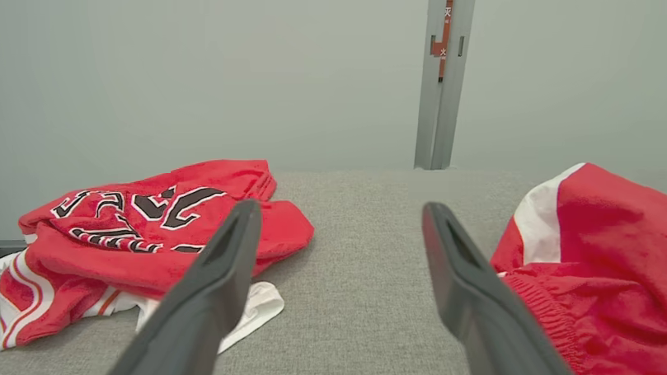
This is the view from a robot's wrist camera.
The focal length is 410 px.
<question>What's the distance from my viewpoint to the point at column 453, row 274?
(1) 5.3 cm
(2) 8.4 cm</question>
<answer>(2)</answer>
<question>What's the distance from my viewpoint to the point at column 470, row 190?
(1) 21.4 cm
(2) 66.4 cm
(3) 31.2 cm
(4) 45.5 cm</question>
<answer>(4)</answer>
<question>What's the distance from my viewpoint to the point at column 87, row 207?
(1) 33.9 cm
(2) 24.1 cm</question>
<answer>(1)</answer>
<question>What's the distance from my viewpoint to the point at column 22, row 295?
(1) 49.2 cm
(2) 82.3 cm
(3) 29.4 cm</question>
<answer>(3)</answer>
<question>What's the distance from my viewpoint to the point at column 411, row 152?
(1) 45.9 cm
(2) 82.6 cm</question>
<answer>(2)</answer>
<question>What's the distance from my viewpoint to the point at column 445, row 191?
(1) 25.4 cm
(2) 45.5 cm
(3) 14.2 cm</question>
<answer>(2)</answer>
